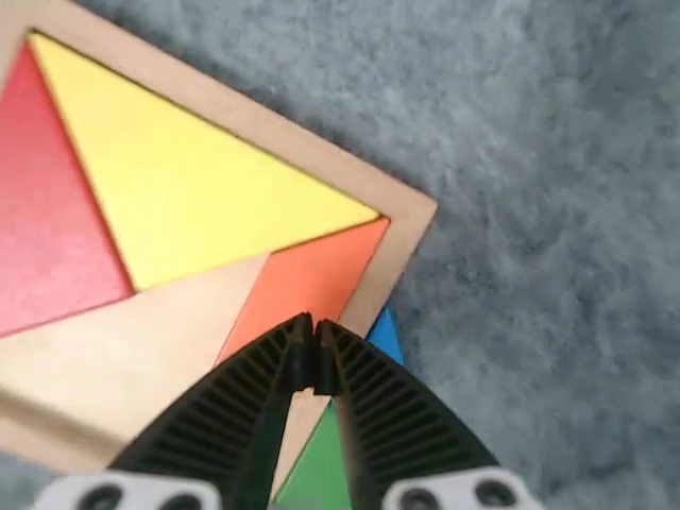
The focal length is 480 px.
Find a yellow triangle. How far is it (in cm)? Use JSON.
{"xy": [194, 201], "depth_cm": 12.7}
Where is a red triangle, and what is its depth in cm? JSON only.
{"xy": [62, 270], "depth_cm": 12.9}
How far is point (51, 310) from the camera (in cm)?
13.0
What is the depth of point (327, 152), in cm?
12.7
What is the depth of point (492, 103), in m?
0.137
